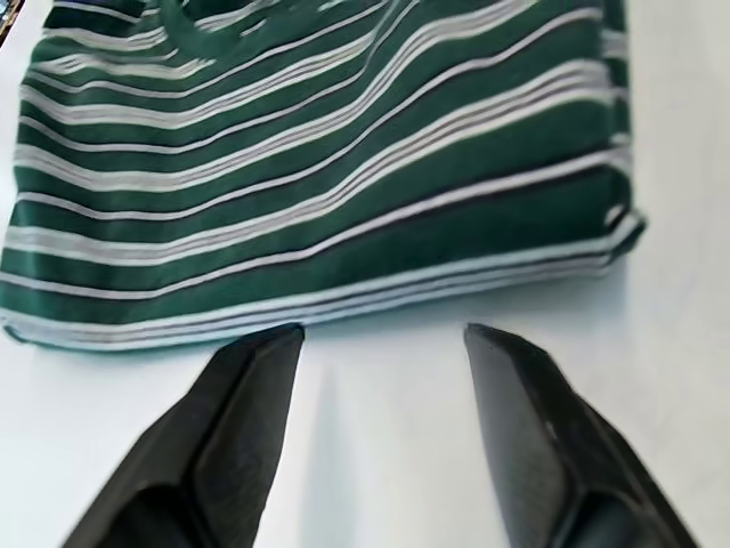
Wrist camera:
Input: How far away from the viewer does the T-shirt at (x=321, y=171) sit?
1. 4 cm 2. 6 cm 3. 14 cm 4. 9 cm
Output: 3
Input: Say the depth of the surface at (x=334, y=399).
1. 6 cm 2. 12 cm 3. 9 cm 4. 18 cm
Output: 2
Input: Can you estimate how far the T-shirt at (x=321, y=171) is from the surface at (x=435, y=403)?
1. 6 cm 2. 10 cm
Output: 2
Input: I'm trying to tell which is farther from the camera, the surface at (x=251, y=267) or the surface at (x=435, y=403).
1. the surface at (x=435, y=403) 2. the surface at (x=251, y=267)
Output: 2
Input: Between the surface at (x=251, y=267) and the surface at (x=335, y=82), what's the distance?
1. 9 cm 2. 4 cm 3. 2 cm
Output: 1
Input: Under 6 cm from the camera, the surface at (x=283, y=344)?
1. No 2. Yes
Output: 1
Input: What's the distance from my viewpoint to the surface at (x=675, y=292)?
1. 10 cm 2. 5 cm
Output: 1
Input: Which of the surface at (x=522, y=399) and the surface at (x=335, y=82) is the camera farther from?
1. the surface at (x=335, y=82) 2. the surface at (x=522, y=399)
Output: 1
